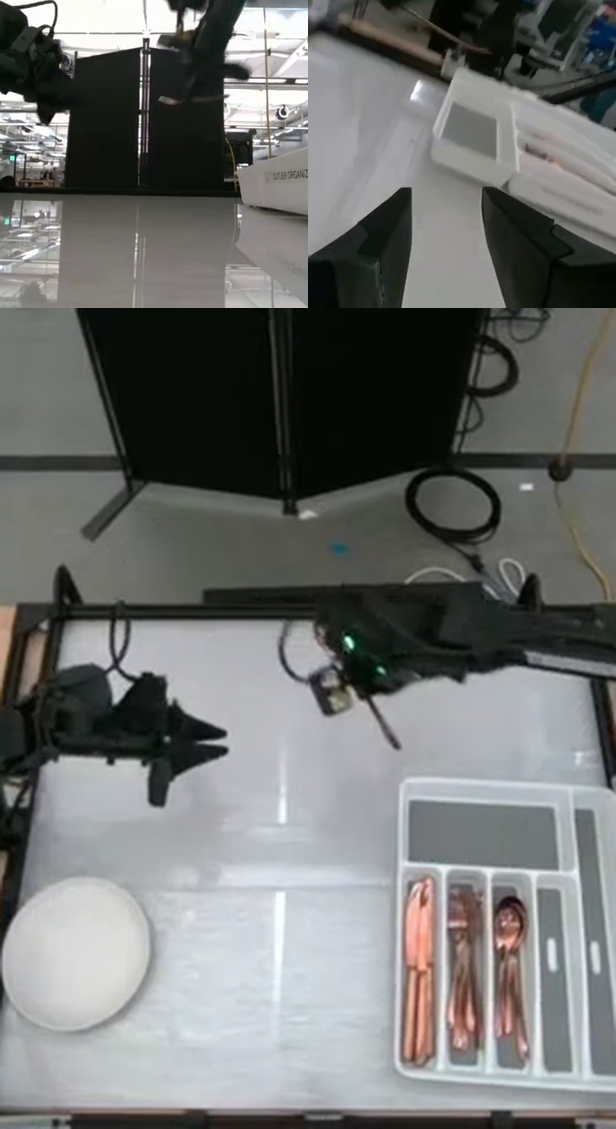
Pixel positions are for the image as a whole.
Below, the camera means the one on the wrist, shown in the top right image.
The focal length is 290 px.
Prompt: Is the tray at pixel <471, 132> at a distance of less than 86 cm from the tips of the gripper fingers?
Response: Yes.

